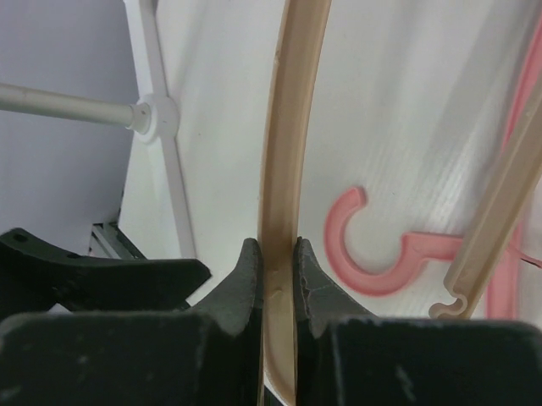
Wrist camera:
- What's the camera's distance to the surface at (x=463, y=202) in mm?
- 216 millimetres
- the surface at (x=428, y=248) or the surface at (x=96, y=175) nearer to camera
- the surface at (x=428, y=248)
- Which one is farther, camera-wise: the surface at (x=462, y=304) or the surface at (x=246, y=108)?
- the surface at (x=246, y=108)
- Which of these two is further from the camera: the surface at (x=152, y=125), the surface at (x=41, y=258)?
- the surface at (x=152, y=125)
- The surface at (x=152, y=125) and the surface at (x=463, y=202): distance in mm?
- 329 millimetres
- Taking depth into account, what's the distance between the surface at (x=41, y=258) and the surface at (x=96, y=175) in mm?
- 407 millimetres
